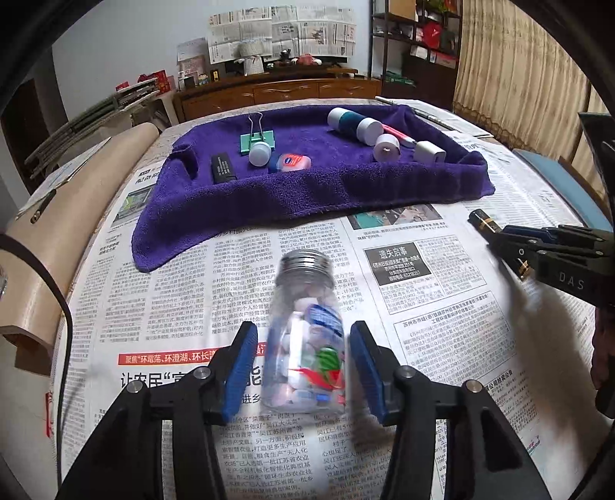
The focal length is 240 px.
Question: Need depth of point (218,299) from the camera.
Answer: Roughly 14.3 centimeters

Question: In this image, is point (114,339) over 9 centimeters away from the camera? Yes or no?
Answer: Yes

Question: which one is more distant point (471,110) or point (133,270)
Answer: Point (471,110)

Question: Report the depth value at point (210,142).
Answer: Roughly 27.1 centimeters

